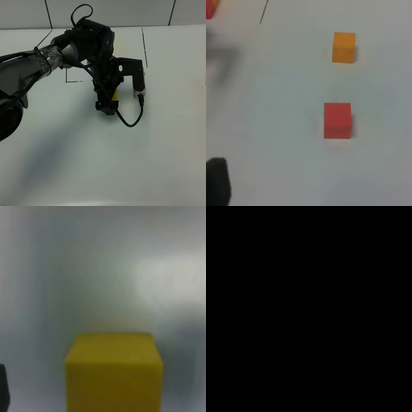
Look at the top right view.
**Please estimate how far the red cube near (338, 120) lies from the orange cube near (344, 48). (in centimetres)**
about 16.4 centimetres

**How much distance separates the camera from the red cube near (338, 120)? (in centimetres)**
about 37.1 centimetres

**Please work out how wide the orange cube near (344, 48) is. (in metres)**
about 0.040 metres

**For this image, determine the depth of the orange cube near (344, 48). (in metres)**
about 0.475 metres

